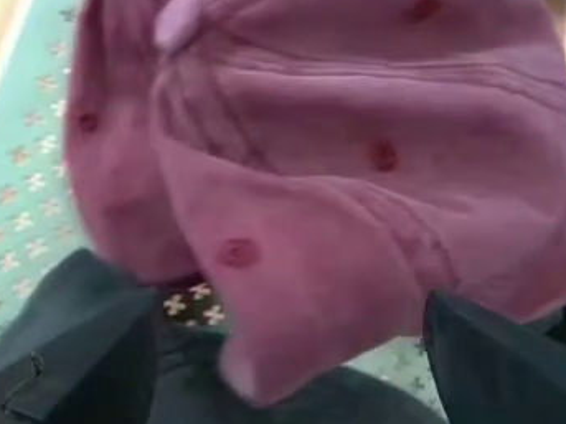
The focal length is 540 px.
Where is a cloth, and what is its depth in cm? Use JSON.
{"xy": [347, 152], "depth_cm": 16.4}
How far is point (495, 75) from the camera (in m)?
0.162
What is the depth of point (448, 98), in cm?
15.9
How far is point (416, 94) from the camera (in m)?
0.159
